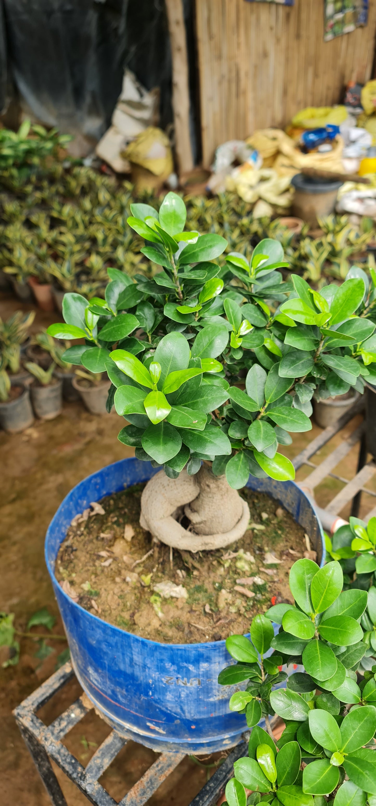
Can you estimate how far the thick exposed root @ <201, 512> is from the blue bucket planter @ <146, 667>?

19.3 cm.

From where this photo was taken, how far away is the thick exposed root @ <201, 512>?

80.9 cm.

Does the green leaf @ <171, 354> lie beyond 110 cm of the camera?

No.

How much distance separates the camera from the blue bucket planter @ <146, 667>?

69.0 cm.

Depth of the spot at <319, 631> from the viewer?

58.9 cm.

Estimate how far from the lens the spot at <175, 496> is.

79.1 cm.

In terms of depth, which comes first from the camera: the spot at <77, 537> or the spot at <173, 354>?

The spot at <173, 354>.

